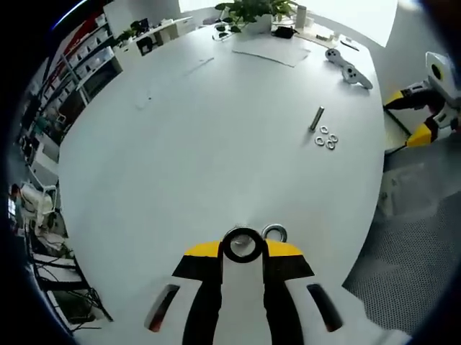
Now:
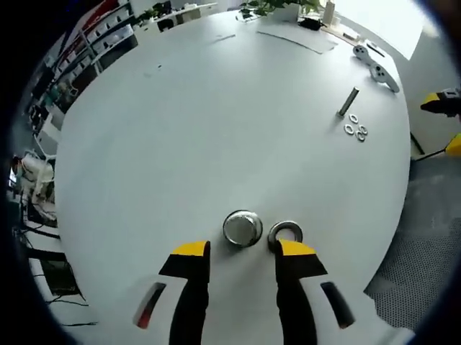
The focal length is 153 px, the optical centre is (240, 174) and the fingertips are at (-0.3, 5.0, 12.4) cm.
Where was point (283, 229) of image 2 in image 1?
[270, 231]
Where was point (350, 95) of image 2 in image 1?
[317, 113]
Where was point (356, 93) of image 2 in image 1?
[322, 111]
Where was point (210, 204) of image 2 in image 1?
[212, 219]
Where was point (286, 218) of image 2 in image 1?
[274, 223]
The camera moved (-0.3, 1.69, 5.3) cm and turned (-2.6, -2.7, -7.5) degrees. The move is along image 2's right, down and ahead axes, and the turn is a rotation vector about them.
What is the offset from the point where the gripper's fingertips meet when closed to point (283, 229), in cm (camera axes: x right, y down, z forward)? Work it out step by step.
In image 1: (270, 231)
Lens distortion: too large to triangulate
Estimated depth ≈ 14.4 cm
Right of the camera ≈ 4.3 cm
Down from the camera ≈ 5.6 cm
From the fingertips = (right, down, depth) - fingertips = (4.3, 5.6, 14.4) - (-0.3, 5.0, 12.4) = (4.6, 0.6, 2.0) cm
Between the fingers? no
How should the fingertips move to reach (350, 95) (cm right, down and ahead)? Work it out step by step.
In image 1: (317, 113)
Lens distortion: too large to triangulate
Estimated depth ≈ 15.2 cm
Right of the camera ≈ 15.5 cm
Down from the camera ≈ -11.1 cm
From the fingertips = (right, down, depth) - fingertips = (15.5, -11.1, 15.2) - (-0.3, 5.0, 12.4) = (15.8, -16.1, 2.8) cm
Between the fingers? no
